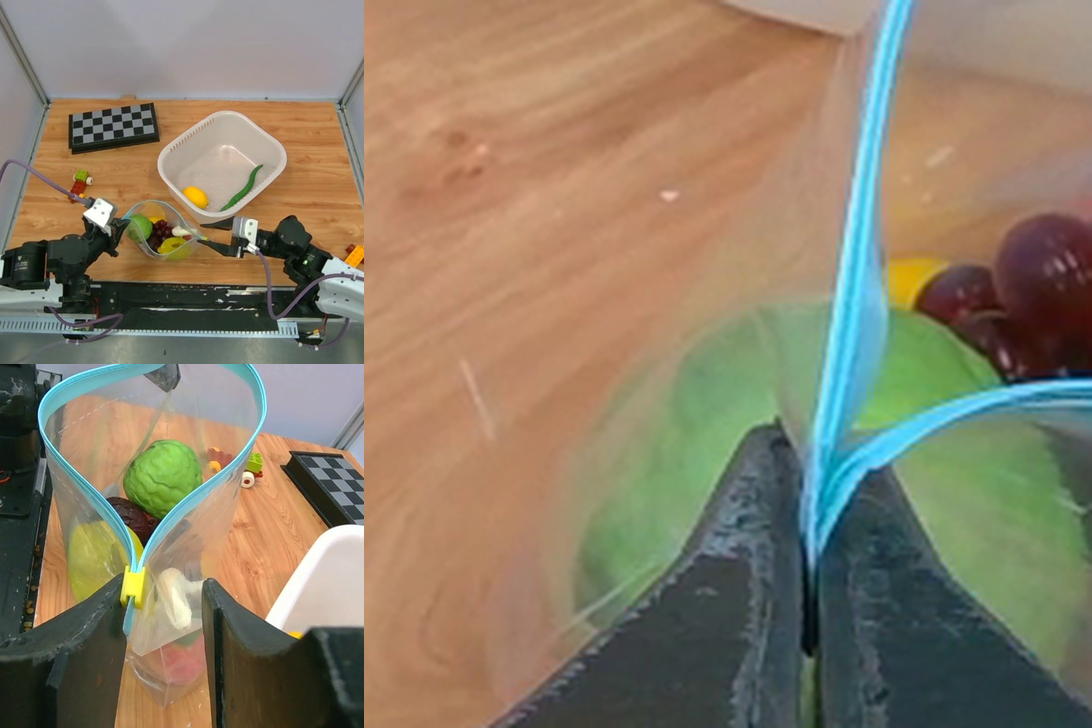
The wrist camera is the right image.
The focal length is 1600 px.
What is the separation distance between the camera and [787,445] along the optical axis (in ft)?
0.47

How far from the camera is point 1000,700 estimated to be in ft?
0.29

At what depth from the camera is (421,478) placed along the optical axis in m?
0.38

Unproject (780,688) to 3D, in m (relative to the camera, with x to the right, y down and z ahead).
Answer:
(0.003, 0.019, 0.093)

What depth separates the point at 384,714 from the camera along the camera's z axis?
0.36m

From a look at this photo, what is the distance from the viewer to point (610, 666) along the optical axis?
0.09 m

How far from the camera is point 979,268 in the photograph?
282mm

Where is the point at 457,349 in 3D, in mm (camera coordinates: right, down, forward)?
(-65, -4, 394)

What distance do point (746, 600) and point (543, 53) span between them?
0.34 m

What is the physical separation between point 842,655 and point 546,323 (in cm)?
30.4

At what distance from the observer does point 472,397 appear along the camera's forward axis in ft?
1.28

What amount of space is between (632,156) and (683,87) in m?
0.03

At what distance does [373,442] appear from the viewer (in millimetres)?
386

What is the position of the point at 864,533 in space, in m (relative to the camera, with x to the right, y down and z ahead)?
(0.010, 0.012, 0.118)

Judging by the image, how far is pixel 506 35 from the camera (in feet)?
1.41
